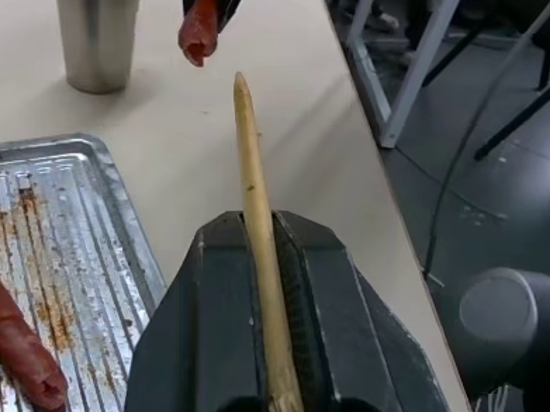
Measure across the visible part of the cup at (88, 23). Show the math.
Physical size ≈ 5.1 cm
Endpoints: (59, 23), (134, 23)
Apparent size = 134 − 59 = 75 px
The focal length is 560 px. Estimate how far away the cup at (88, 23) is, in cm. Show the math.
Depth = focal length × physical size / apparent size = 560 × 5.1 / 75 = 38.1 cm
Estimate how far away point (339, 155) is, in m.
0.390
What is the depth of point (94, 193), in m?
0.319
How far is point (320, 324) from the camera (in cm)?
6.5
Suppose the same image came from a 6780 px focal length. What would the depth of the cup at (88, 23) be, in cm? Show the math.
Depth = focal length × physical size / apparent size = 6780 × 5.1 / 75 = 461.0 cm
